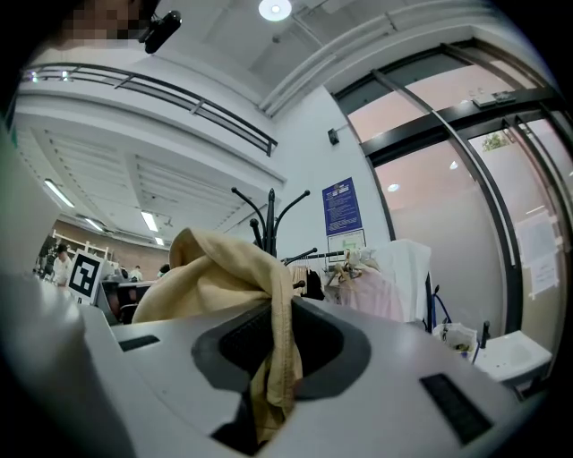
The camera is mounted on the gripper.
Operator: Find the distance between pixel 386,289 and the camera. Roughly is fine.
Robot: 487 millimeters
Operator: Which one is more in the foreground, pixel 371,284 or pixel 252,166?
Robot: pixel 371,284
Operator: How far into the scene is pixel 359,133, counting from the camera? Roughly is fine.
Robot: 1391 millimeters
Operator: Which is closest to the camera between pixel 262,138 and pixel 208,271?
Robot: pixel 208,271
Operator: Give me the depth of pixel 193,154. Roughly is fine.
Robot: 1023 millimeters
